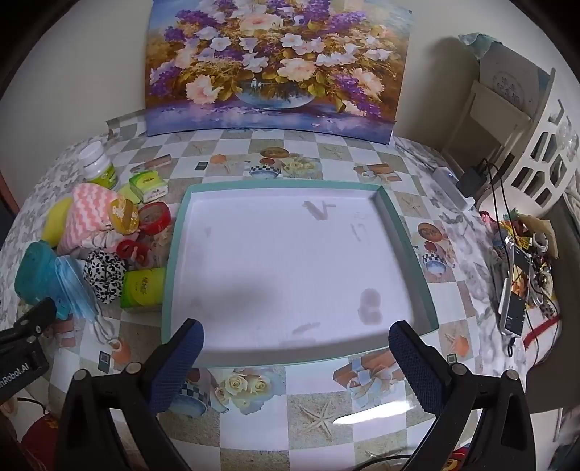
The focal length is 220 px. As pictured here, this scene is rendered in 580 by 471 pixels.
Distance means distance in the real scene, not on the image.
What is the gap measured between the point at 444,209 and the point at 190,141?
542 mm

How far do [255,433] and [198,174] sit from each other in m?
0.37

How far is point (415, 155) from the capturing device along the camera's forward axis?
0.46 metres

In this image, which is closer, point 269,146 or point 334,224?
point 334,224

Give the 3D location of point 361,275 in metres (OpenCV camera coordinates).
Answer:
(0.083, 0.026, 0.265)

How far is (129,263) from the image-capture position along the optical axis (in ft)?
0.78

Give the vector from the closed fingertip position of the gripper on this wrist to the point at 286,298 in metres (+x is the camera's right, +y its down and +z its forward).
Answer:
(-0.009, 0.011, 0.110)

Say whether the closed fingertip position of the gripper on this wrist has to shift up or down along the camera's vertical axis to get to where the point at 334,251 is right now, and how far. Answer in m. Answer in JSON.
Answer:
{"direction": "up", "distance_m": 0.041}

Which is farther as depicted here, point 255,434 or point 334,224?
point 334,224

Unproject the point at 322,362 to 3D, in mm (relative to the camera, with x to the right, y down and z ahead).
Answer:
(29, 110, 209)

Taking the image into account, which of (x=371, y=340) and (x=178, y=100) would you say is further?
(x=178, y=100)

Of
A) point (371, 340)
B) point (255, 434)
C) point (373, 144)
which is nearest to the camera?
point (255, 434)

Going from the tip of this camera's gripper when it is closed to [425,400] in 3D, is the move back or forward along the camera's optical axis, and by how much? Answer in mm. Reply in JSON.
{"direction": "back", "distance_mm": 71}

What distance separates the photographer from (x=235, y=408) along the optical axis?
0.572ft

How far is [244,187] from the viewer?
0.969 feet

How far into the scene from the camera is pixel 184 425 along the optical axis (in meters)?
0.15

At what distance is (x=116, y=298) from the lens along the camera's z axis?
0.690 ft

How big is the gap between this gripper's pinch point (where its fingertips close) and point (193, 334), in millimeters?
62

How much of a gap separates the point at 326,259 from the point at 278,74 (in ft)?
1.30

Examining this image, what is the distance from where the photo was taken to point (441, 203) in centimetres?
37.6

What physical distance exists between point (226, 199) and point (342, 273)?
0.620 feet

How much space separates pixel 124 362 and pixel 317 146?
473 mm

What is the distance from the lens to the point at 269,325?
0.22 meters

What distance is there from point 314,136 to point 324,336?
0.40 metres

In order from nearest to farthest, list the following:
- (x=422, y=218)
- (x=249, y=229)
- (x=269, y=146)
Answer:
(x=249, y=229)
(x=422, y=218)
(x=269, y=146)

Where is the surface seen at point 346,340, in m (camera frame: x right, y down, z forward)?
(0.056, 0.091, 0.222)

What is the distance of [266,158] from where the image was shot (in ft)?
1.21
